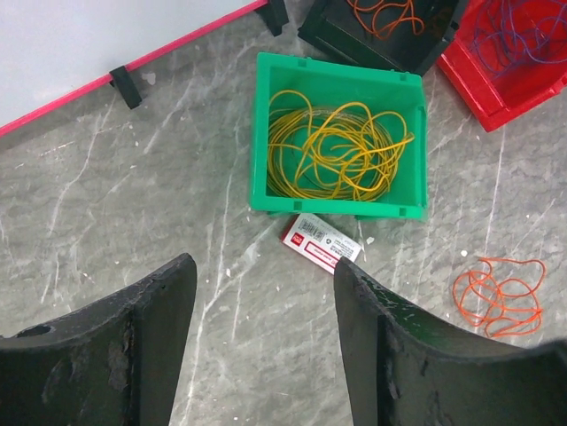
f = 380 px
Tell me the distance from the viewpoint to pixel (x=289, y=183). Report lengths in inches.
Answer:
13.5in.
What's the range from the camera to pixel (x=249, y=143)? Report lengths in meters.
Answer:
0.364m.
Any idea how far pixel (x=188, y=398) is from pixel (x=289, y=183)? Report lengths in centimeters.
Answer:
20.9cm.
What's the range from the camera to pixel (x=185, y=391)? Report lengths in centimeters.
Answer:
33.1cm.
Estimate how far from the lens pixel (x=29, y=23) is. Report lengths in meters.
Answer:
0.270m.
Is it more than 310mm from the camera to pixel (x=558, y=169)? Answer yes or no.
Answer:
Yes.
